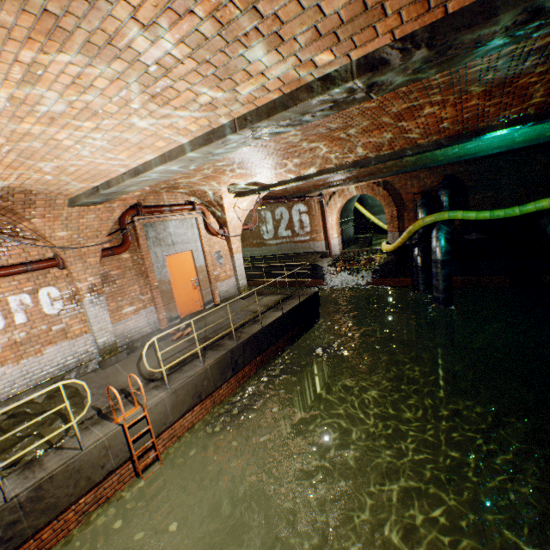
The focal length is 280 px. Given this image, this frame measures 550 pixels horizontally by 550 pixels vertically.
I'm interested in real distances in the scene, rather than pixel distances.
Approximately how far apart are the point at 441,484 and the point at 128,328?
10.3 meters

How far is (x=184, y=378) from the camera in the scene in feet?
21.8

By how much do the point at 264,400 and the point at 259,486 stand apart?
245cm

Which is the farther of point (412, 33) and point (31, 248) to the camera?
point (31, 248)

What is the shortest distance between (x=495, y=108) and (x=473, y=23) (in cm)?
434

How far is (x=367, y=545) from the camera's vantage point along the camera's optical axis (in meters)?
7.20

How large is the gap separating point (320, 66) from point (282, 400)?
977cm

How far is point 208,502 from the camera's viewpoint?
7016mm

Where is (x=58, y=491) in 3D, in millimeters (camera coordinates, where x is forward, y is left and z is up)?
(4465, 3523, -3509)

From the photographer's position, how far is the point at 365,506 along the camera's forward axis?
805 centimetres

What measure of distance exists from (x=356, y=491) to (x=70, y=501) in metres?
7.65

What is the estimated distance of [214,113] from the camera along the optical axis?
9.09ft

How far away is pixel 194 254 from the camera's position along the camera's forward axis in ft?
31.0

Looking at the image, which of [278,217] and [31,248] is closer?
[31,248]

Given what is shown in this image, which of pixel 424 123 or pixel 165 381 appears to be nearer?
pixel 424 123

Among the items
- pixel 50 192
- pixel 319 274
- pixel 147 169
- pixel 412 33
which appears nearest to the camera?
pixel 412 33

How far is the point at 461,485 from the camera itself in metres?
8.13

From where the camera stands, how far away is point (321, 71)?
2.23m

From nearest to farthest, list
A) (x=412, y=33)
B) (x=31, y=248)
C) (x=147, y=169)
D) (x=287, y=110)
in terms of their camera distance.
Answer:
(x=412, y=33)
(x=287, y=110)
(x=147, y=169)
(x=31, y=248)

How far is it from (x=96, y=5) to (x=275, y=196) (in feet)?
42.1

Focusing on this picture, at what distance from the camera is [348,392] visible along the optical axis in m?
12.4

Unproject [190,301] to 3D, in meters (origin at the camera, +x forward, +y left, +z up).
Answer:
(9.31, 2.87, -0.89)

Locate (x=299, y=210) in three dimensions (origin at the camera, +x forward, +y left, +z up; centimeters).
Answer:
(1934, -172, 450)
